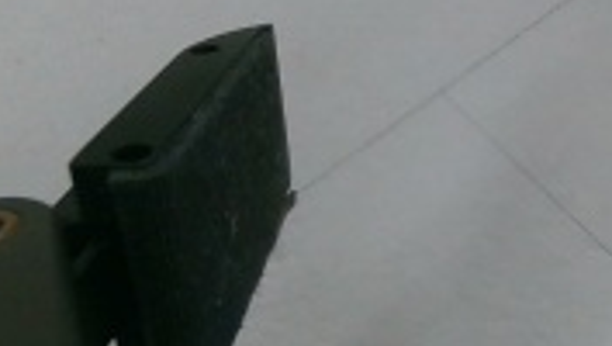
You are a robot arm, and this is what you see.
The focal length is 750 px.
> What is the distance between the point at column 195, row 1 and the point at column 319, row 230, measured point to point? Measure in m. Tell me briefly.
Looks like 0.069 m.
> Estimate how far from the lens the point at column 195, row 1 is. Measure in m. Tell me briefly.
That's 0.191 m.
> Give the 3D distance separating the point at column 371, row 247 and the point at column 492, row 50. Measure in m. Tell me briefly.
My estimate is 0.058 m.
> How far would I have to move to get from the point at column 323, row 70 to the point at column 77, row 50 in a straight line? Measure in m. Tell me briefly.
0.057 m
